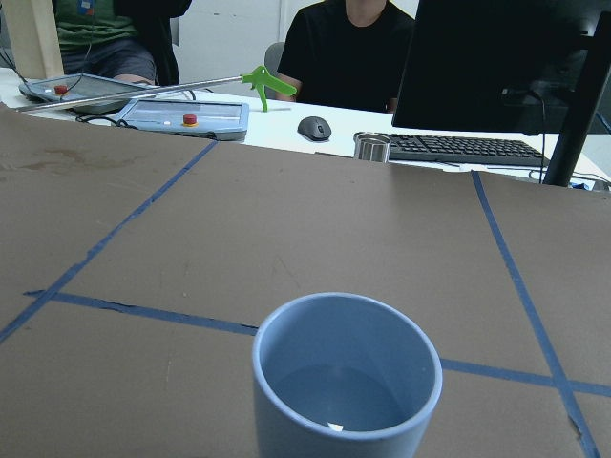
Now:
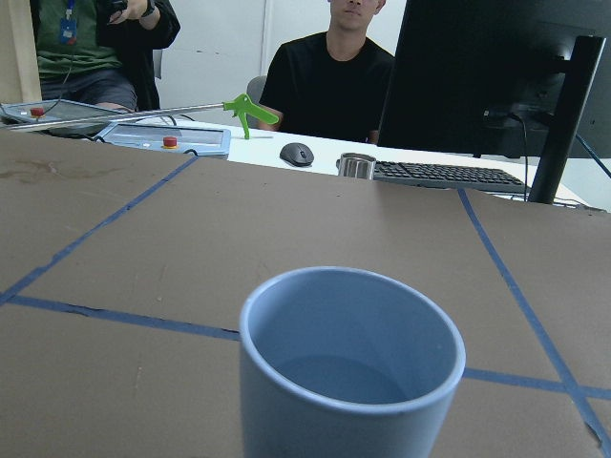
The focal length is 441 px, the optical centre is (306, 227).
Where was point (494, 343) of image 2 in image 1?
[491, 338]
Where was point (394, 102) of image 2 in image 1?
[410, 83]
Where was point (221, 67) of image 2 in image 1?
[238, 30]
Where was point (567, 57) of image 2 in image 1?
[591, 33]
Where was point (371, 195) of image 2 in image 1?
[385, 180]
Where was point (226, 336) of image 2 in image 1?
[245, 331]
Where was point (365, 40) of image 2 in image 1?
[385, 4]
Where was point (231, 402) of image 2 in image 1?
[249, 394]
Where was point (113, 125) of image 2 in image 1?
[134, 101]
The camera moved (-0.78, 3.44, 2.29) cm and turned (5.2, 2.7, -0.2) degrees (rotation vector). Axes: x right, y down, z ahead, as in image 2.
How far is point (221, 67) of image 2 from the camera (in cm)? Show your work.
Same point in image 1: (238, 30)
Lens distortion: small
Without the rotation = (238, 30) rotated by (-5.2, -2.7, 0.2) degrees = (220, 75)
Disparity in y = 75 − 67 = 8 px, too small to triangulate
Estimated depth ≈ 248.5 cm
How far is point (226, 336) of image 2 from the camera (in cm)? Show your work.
Same point in image 1: (245, 331)
Lens distortion: small
Without the rotation = (245, 331) rotated by (-5.2, -2.7, 0.2) degrees = (221, 375)
Disparity in y = 375 − 336 = 39 px
Pixels from centre = 375 − 227 = 148 px
Depth = (focal length × move down − pixels from centre × move ahead) / disparity = (441 × 3.44 − 148 × 2.29) / 39 = (1517.04 − 338.92) / 39 = 1178.12 / 39 = 30.2 cm
